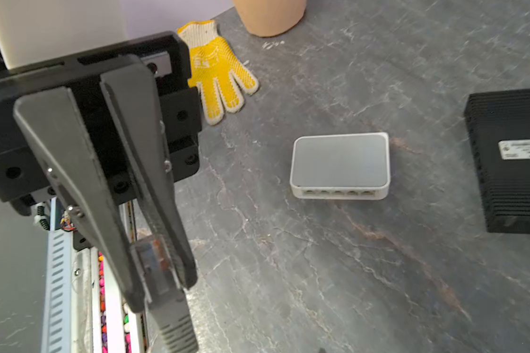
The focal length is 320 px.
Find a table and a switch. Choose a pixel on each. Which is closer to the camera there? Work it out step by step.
Table: pixel (407, 313), depth: about 28.8 cm
Switch: pixel (340, 163), depth: about 35.7 cm
Compare the depths: 28.8 < 35.7
Closer: table
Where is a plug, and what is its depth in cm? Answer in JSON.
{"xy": [169, 308], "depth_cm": 10.9}
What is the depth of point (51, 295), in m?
0.43
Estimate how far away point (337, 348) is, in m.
0.29
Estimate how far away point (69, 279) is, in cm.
43.0
